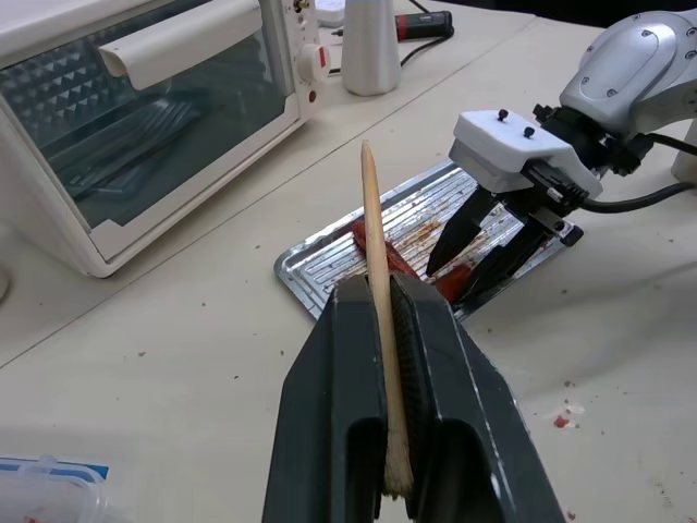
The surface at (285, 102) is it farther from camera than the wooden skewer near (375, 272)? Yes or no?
yes
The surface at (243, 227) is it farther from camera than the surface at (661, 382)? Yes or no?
yes
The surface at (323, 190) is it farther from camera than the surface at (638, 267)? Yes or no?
yes
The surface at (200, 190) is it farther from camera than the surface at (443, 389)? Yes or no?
yes
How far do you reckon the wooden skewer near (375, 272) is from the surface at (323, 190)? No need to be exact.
34 cm
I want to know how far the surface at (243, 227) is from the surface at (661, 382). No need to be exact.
34 cm
